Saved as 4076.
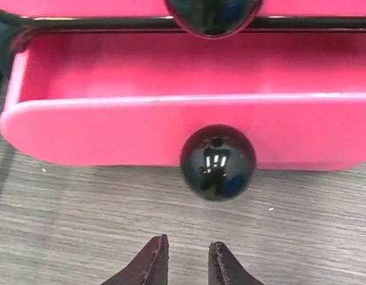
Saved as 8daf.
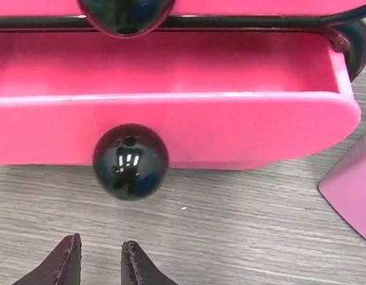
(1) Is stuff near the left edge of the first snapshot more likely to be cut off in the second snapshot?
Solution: yes
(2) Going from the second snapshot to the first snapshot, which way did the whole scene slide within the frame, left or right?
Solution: right
